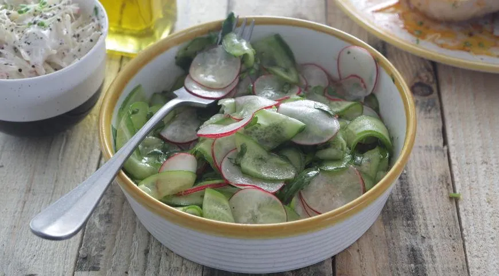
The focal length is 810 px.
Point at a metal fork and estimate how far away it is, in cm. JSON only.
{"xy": [100, 180], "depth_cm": 43.3}
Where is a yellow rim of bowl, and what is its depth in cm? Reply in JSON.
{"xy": [248, 227], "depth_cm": 41.6}
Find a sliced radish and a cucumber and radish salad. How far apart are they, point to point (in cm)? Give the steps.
Sliced radish: pixel (333, 190), depth: about 46.4 cm
Cucumber and radish salad: pixel (260, 133), depth: about 47.5 cm
Offset in the image plane: about 5.3 cm
Depth offset = 47.5 - 46.4 = 1.1 cm
Distance = sqrt(offset in the image plane^2 + depth offset^2) = sqrt(5.3^2 + 1.1^2) = 5.4 cm
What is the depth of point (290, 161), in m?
0.475
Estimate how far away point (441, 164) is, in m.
0.535
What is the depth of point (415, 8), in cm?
63.6
